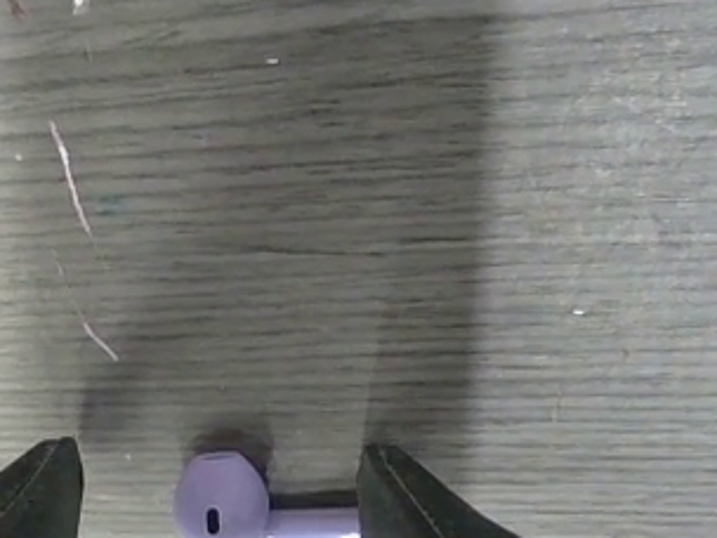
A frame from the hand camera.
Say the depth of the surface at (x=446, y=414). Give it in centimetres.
approximately 14.6 centimetres
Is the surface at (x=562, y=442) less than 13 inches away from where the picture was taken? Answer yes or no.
yes
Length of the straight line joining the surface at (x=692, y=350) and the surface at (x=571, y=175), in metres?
approximately 0.033 metres
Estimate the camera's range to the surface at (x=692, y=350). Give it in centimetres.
approximately 14.1 centimetres
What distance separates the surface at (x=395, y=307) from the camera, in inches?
approximately 5.4 inches
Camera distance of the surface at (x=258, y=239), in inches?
approximately 5.3 inches
